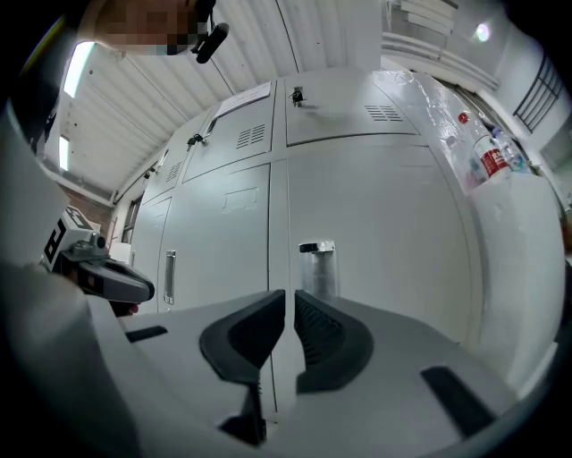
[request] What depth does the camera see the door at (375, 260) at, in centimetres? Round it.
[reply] Maybe 14 cm.
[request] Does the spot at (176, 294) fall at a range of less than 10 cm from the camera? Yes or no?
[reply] No.
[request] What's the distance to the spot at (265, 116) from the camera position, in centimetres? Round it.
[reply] 28 cm.
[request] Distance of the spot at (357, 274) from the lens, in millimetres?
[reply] Roughly 141 mm from the viewpoint.
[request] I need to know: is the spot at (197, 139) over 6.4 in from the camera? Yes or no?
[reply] Yes.
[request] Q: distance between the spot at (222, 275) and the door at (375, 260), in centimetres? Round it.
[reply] Approximately 21 cm.
